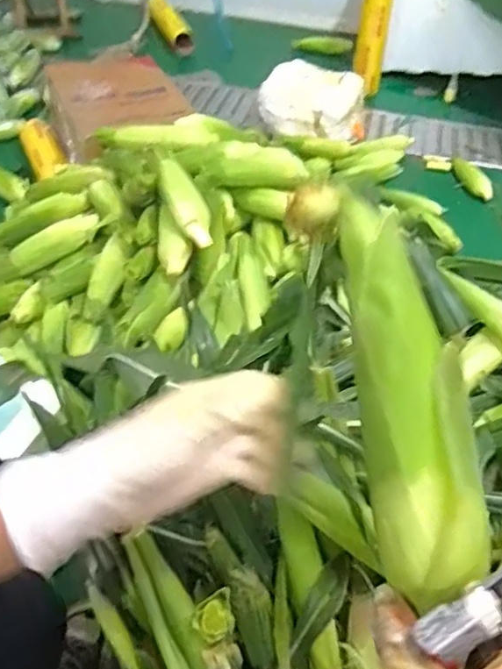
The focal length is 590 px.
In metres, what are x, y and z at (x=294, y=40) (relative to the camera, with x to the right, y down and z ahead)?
(0.168, -1.134, 2.201)

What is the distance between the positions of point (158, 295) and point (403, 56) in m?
1.536

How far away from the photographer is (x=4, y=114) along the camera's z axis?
1.752 m

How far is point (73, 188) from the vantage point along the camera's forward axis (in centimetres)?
120.6

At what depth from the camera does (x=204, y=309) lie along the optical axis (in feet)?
3.329

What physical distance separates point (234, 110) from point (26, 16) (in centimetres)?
100.8

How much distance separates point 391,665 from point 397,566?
0.147 ft

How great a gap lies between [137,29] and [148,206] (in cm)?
146.7

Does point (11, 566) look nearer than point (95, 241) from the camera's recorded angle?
Yes

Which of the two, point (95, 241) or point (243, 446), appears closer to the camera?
point (243, 446)

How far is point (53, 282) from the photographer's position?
109.7cm

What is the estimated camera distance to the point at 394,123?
6.087 ft

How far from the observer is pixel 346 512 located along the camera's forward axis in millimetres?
448

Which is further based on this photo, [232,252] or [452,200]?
[452,200]

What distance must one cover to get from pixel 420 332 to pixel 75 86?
1.432 metres

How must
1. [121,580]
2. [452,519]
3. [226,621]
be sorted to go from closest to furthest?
[452,519] < [226,621] < [121,580]

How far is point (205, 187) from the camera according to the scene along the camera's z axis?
1.037m

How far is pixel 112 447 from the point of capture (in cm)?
34.0

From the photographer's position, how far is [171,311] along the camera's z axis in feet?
3.339

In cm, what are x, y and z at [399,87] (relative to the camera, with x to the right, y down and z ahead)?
(53.2, -88.6, 203.0)

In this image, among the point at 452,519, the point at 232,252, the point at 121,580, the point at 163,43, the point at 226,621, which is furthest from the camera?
the point at 163,43

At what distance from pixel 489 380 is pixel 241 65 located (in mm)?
1961

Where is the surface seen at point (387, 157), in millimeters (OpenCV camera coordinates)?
(390, -507, 1634)
